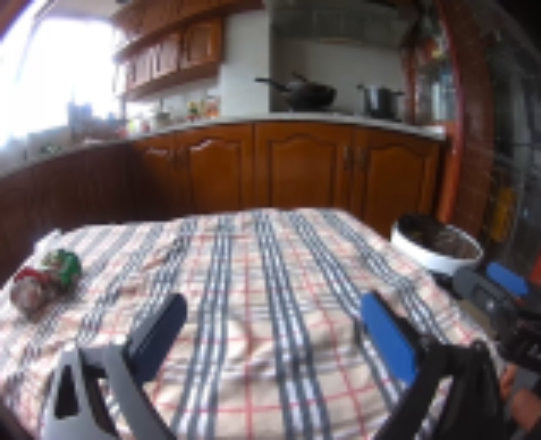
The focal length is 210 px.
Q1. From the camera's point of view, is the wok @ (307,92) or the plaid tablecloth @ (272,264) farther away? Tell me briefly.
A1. Looks like the wok.

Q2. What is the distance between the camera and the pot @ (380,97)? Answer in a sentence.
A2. Its depth is about 0.935 meters.

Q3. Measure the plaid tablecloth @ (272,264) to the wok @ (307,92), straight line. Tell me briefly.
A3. Best guess: 1.024 meters.

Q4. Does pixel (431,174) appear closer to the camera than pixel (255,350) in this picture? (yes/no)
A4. No.

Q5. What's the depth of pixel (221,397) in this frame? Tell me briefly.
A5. Roughly 0.117 meters.

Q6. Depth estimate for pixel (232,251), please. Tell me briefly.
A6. 0.350 meters from the camera.

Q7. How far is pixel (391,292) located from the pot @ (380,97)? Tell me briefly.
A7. Just about 1.145 meters.

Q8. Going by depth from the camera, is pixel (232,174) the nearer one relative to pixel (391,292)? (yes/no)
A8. No.

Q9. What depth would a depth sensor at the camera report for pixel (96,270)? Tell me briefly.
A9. Roughly 0.276 meters.

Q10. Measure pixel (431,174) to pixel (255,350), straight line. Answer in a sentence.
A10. My estimate is 1.087 meters.

